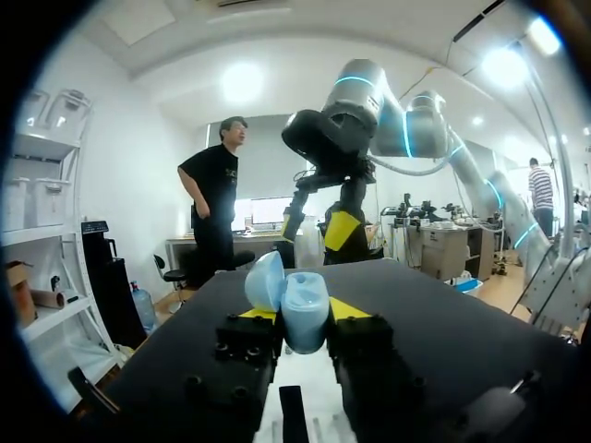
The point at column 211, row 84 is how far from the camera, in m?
1.61 m

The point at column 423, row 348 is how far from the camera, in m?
0.20 m

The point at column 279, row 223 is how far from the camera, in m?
2.48 m

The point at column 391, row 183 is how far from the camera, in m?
2.81 m

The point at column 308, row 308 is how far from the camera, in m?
0.09 m

